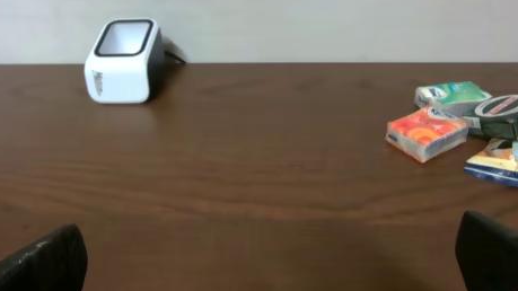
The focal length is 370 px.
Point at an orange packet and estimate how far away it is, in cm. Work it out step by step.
Location: (427, 132)
Opposite edges: (397, 147), (454, 118)
Apparent size = √((454 − 397)² + (147 − 118)²) = 64 px
True size ≈ 7.0 cm
Distance = focal length × true size / apparent size = 370 × 7.0 / 64 = 40.5 cm
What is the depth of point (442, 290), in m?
0.26
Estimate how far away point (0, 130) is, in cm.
47.1
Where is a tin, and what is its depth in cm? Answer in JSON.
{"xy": [512, 115], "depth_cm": 37.0}
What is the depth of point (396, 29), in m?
0.58
